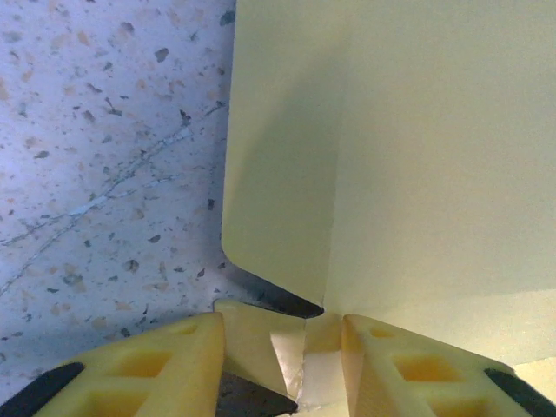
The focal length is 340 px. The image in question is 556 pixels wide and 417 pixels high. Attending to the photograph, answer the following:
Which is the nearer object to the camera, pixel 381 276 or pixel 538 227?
pixel 381 276

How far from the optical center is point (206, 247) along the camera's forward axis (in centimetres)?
9.5

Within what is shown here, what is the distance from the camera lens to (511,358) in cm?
12.9

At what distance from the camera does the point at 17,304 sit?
0.268 ft

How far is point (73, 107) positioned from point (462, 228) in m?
0.112

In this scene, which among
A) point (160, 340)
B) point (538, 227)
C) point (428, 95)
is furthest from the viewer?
point (538, 227)

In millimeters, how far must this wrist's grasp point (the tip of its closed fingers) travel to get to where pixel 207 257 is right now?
29

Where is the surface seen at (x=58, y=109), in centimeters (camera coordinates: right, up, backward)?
(-4.9, 2.2, -7.6)

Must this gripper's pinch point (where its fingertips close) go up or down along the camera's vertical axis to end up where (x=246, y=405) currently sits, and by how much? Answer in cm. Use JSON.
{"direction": "down", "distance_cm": 3.1}

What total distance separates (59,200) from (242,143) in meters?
0.046

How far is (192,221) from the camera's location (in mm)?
92

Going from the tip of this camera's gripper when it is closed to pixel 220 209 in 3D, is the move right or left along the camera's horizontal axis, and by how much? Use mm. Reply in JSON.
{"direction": "left", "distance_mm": 17}

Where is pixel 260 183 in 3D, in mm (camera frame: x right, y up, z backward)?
(-4, 6, -80)

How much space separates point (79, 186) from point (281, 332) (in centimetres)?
6.2

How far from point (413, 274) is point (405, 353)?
0.035m

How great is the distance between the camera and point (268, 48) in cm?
7.7

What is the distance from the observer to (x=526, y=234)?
0.383ft

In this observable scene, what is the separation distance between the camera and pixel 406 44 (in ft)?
0.298

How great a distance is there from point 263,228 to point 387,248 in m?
0.038

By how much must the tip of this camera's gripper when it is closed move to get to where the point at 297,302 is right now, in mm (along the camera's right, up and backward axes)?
(5, 4, -15)

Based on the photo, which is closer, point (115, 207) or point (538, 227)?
point (115, 207)

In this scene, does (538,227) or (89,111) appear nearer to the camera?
(89,111)

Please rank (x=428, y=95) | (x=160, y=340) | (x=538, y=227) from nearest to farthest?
1. (x=160, y=340)
2. (x=428, y=95)
3. (x=538, y=227)

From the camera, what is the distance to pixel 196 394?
68 mm

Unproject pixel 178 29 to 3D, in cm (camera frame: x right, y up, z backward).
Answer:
(-2.4, 4.3, -8.0)

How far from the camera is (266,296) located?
0.105 m

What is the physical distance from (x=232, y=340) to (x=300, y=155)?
0.055 m
